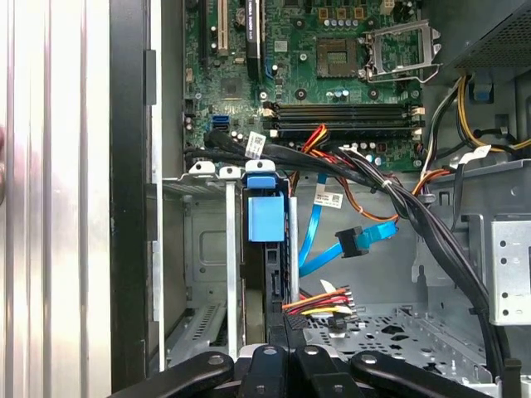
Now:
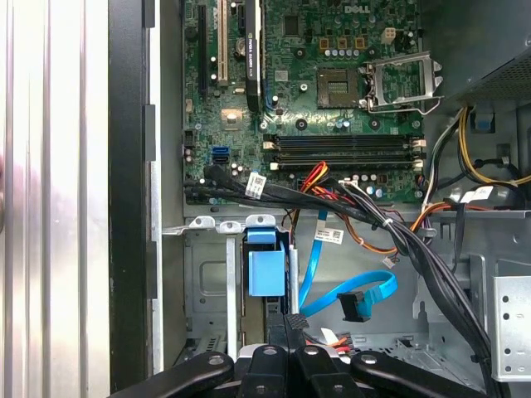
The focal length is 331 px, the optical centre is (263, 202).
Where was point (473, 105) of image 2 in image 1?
[471, 74]
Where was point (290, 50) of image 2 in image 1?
[290, 21]
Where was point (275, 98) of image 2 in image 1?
[274, 67]
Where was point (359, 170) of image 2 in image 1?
[358, 138]
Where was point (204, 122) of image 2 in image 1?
[204, 91]
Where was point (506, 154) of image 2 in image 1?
[505, 124]
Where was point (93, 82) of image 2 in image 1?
[94, 54]
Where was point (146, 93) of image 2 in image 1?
[147, 38]
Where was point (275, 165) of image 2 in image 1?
[275, 132]
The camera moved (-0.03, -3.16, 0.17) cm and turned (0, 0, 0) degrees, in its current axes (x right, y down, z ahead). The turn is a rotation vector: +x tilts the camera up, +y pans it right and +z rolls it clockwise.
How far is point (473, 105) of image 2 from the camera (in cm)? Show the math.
Match in image 1: (471, 74)
Lens distortion: small
Without the rotation = (471, 74) rotated by (0, 0, 0) degrees = (471, 74)
Parallax in y = 74 - 105 = -31 px
Pixels from centre = 74 - 202 = -128 px
Depth = (focal length * move down - pixels from centre * move ahead) / parallax = (331 * (-3.16) - (-128) * 0.17) / (-31) = (-1045.96 - (-21.76)) / (-31) = -1024.2 / (-31) = 33.0 cm
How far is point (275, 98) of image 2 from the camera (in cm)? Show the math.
Match in image 1: (274, 67)
Lens distortion: small
Without the rotation = (274, 67) rotated by (0, 0, 0) degrees = (274, 67)
Parallax in y = 67 - 98 = -31 px
Pixels from centre = 67 - 202 = -135 px
Depth = (focal length * move down - pixels from centre * move ahead) / parallax = (331 * (-3.16) - (-135) * 0.17) / (-31) = (-1045.96 - (-22.95)) / (-31) = -1023.01 / (-31) = 33.0 cm
